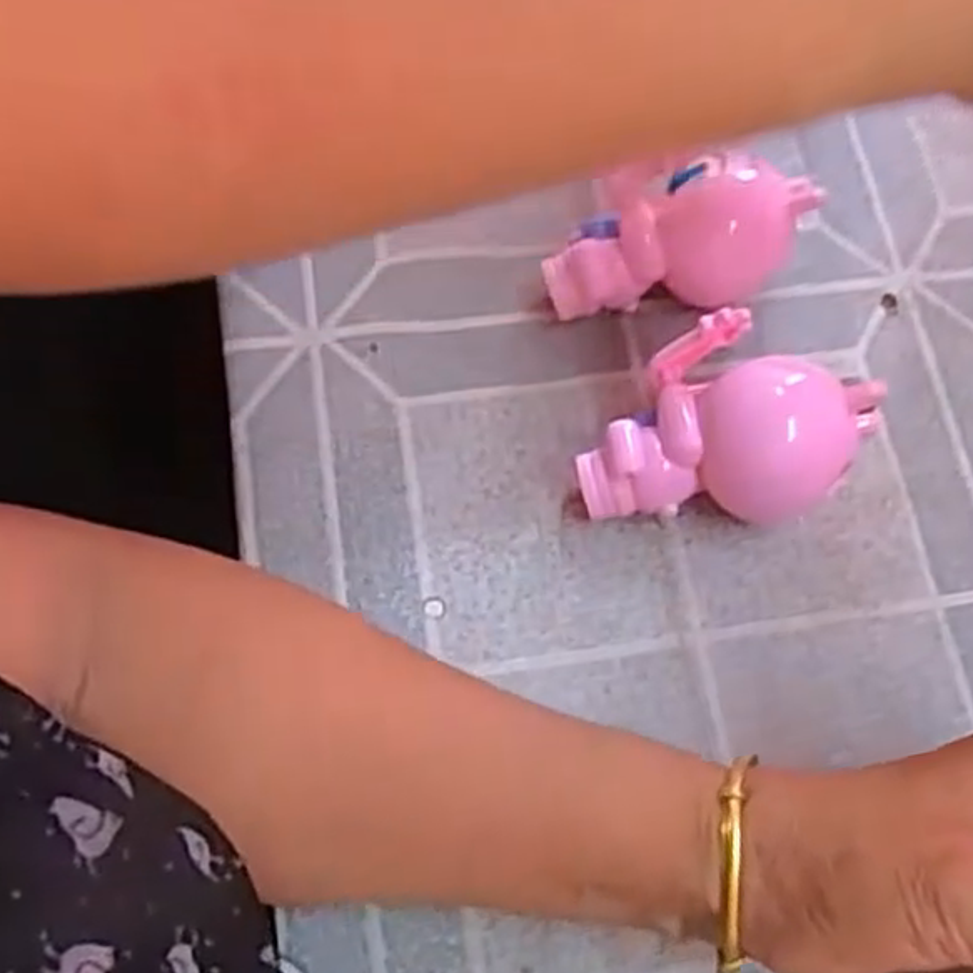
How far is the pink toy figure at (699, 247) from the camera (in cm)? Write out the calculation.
Edge pixels: (542, 263), (792, 247)
Actual span ≈ 9.2 cm
Span in pixels = sqrt((792 - 542)^2 + (263 - 247)^2) = 251 px
Focal length ≈ 1060 px
Distance from the camera = focal length * actual span / span in pixels = 1060 * 9.2 / 251 = 38.9 cm
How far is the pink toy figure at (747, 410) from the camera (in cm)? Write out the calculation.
Edge pixels: (607, 426), (878, 424)
Actual span ≈ 9.2 cm
Span in pixels = sqrt((878 - 607)^2 + (426 - 424)^2) = 271 px
Distance from the camera = focal length * actual span / span in pixels = 1060 * 9.2 / 271 = 36.0 cm
